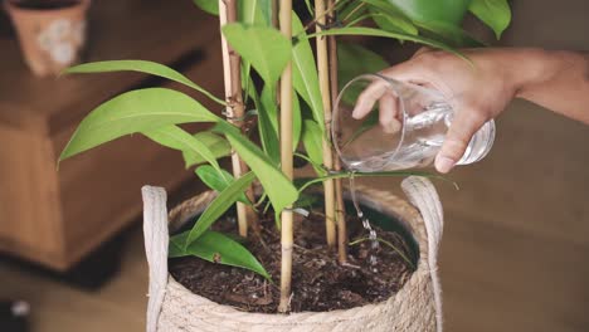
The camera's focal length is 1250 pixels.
how long is the thing, the green leaf at [141, 69]
(Unit: mm) Leave out the unit.
133
I'm curious how wide the clear glass pitcher at [395, 126] is. (Unit: mm) Leave out the unit.
76
Along whichever side is longest, how long is the clear glass pitcher at [395, 126] in mm? Leave out the unit.
138
